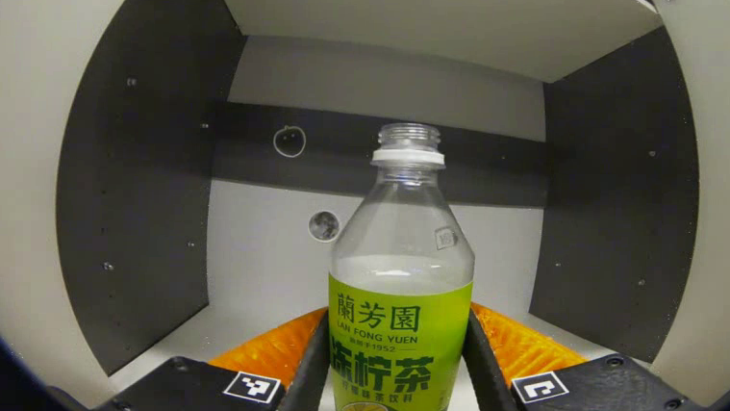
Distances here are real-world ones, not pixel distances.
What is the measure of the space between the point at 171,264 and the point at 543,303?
19.03 inches

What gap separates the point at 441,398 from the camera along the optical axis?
109 mm

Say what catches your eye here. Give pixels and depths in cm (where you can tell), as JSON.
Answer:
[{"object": "clear bottle", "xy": [400, 330]}, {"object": "cabinet shelf", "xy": [206, 325], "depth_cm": 32.3}]

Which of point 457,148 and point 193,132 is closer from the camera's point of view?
point 193,132

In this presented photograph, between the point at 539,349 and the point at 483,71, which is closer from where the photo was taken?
the point at 539,349

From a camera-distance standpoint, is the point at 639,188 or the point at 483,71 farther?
the point at 483,71

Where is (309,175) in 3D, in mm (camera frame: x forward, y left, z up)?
(368, 67, 39)

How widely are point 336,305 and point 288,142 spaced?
0.29 m

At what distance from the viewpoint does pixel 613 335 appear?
235 millimetres

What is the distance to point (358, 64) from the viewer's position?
0.37 metres

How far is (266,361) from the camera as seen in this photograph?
9.7cm

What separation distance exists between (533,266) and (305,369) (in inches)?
16.55

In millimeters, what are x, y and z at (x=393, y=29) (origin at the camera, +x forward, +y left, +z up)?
(317, -28, 237)

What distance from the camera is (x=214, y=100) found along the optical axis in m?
0.32

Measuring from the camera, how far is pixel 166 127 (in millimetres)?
234

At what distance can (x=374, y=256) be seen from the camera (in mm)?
106

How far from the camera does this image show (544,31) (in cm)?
25.8

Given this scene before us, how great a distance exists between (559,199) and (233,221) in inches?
17.16
